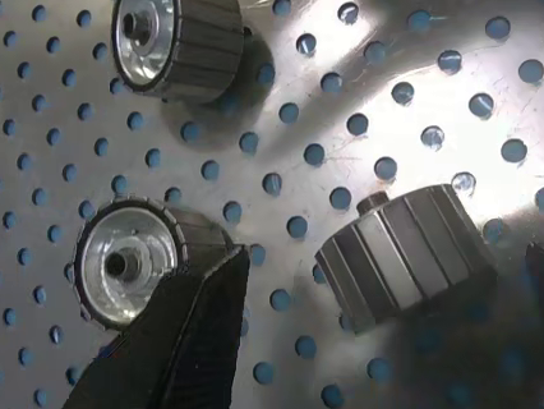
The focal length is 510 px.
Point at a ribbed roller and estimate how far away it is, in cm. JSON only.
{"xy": [404, 254], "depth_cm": 10.4}
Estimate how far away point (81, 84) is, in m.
0.17
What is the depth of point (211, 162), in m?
0.16
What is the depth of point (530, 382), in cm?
12.1
